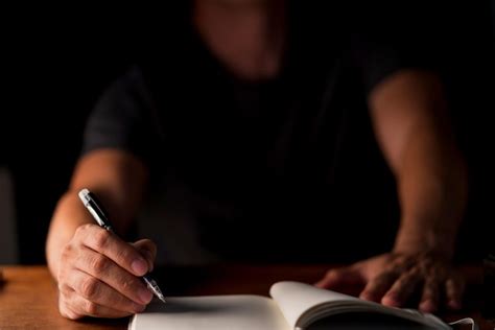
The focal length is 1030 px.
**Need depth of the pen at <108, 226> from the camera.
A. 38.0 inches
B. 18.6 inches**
A

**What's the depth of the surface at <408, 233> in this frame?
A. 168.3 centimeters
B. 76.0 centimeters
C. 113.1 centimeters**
C

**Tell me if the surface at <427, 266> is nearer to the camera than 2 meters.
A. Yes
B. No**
A

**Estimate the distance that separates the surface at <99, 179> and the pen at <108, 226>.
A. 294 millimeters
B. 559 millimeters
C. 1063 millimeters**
A

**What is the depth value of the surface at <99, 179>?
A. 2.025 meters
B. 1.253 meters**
B

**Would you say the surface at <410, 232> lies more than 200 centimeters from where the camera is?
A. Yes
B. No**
B

